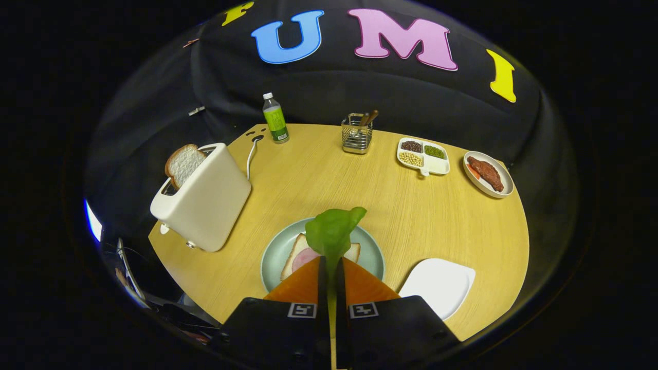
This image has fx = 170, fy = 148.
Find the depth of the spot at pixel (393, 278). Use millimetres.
~229 mm
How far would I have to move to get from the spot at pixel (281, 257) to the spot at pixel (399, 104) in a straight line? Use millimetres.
~630 mm
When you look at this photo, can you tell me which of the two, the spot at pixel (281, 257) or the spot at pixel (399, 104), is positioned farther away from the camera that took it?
the spot at pixel (399, 104)
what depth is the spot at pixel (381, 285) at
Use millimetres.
~92 mm
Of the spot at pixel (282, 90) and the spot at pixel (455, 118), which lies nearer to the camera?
the spot at pixel (455, 118)
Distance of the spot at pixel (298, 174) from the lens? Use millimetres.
~434 mm
